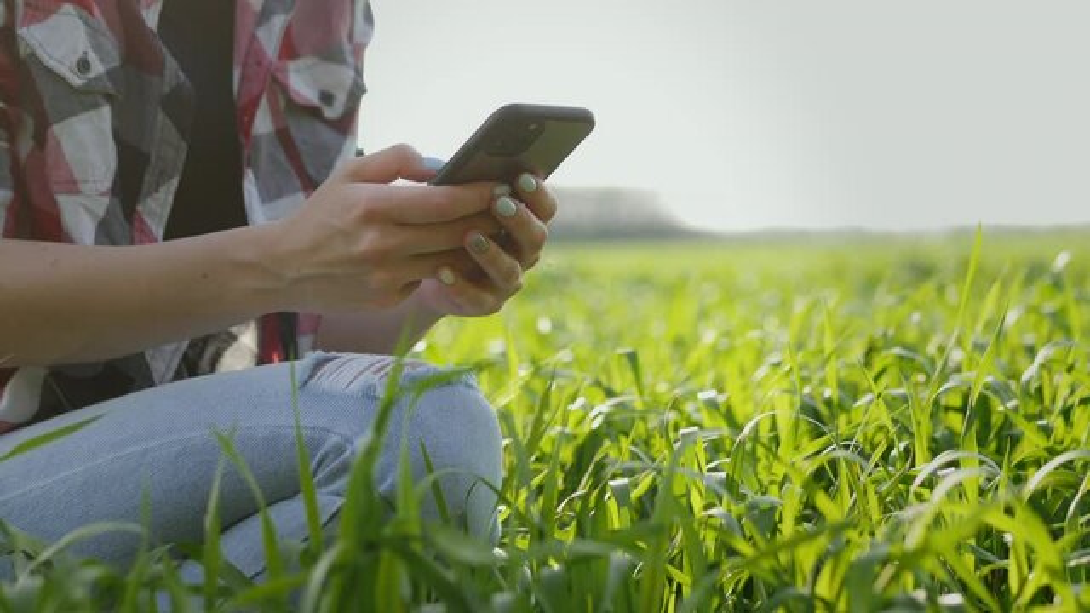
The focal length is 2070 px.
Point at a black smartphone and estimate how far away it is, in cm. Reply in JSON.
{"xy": [518, 143], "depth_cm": 136.8}
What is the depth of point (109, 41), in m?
1.475
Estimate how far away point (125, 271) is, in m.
1.364
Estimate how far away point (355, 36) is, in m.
1.753
